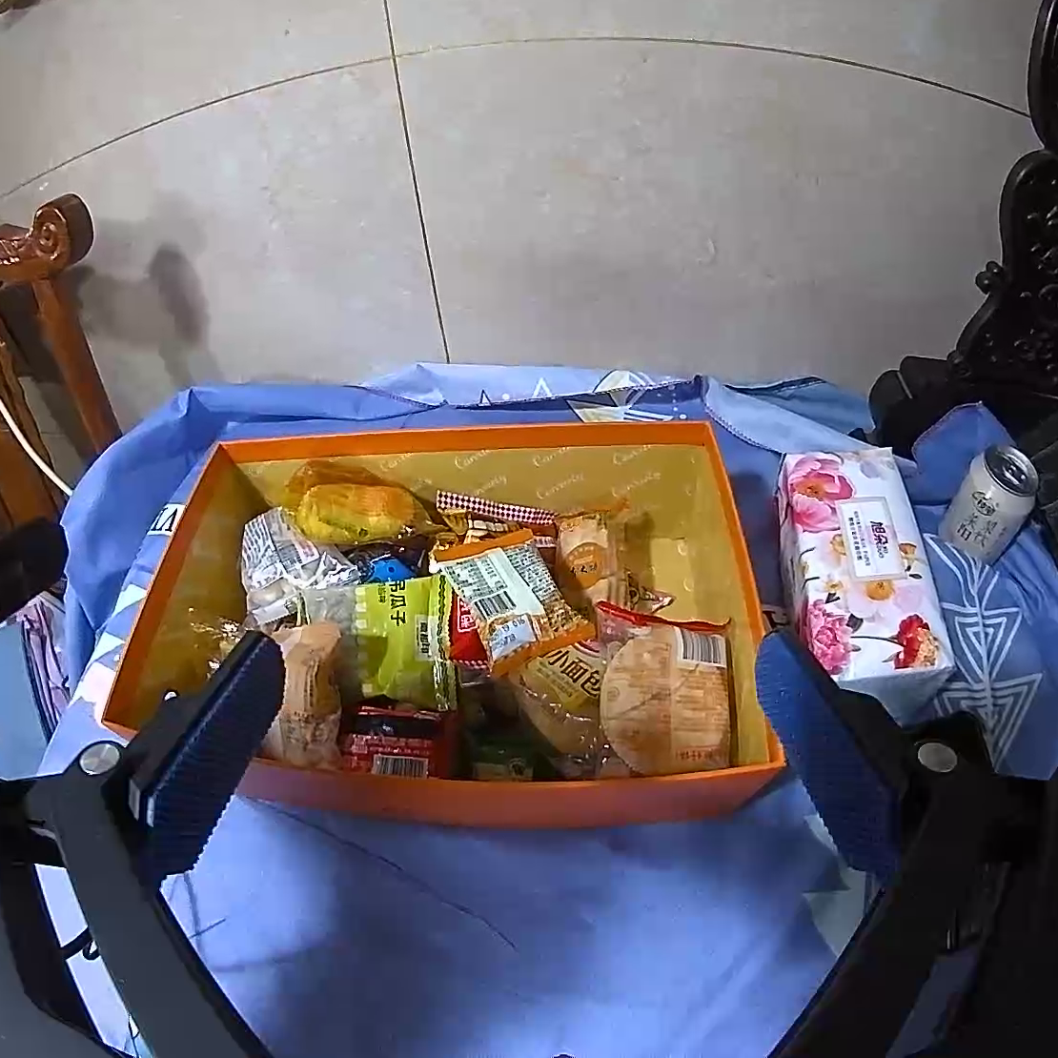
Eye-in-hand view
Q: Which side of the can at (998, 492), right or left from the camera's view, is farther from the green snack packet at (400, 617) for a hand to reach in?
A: right
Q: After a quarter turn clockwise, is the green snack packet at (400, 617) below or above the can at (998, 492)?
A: above
